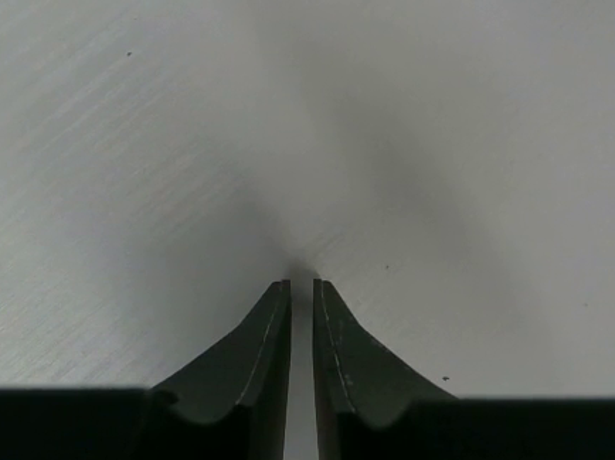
Question: depth check: the spot at (x=37, y=162) beyond the spot at (x=356, y=395)? Yes or no?
Answer: Yes

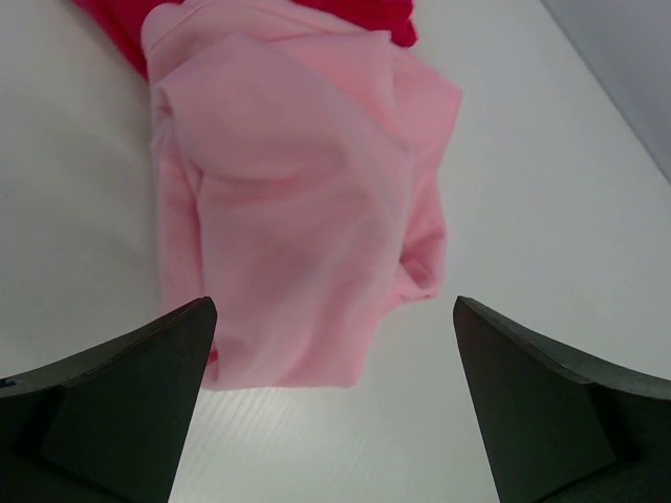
Question: depth check: the spot at (x=427, y=36) beyond the spot at (x=163, y=222)? Yes or no?
Answer: Yes

